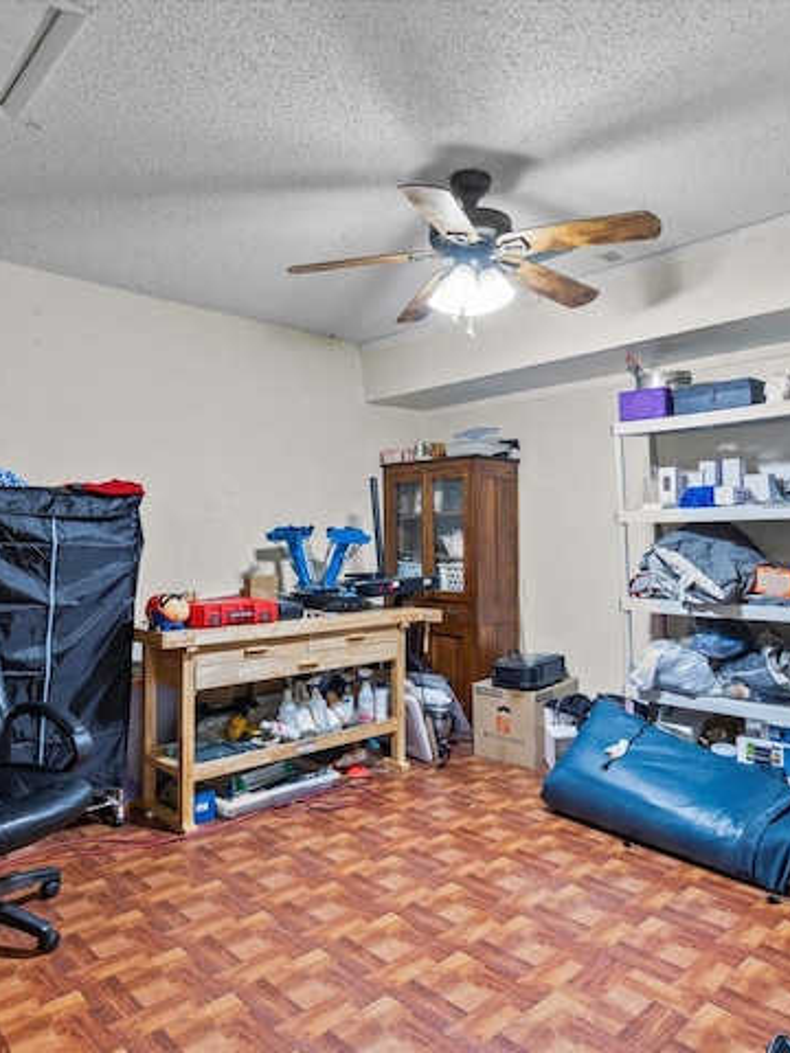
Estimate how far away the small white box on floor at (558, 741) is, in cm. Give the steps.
Edge pixels: (549, 706), (552, 767)
True span ≈ 31.1 cm
Apparent span = √((552 - 549)² + (767 - 706)²) = 61 px
Focal length ≈ 700 px
Depth = focal length × true span / apparent span = 700 × 31.1 / 61 = 356.9 cm
